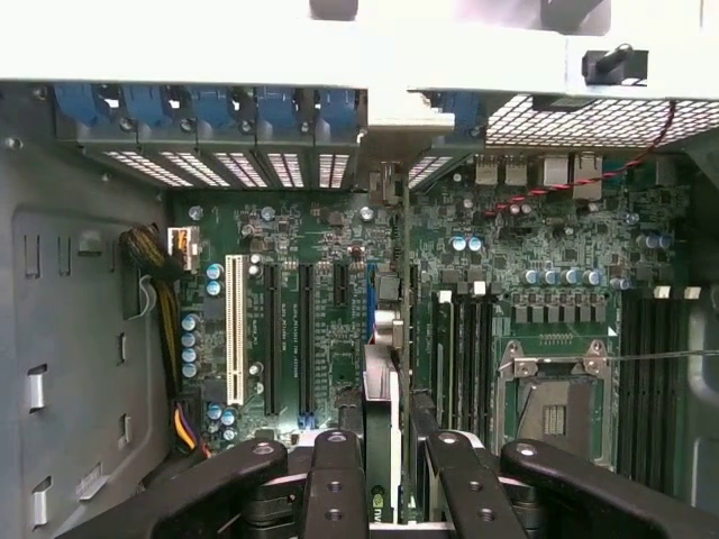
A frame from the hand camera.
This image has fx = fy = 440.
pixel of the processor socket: <556, 393>
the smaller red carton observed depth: no smaller red carton in this image
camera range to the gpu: 13 cm
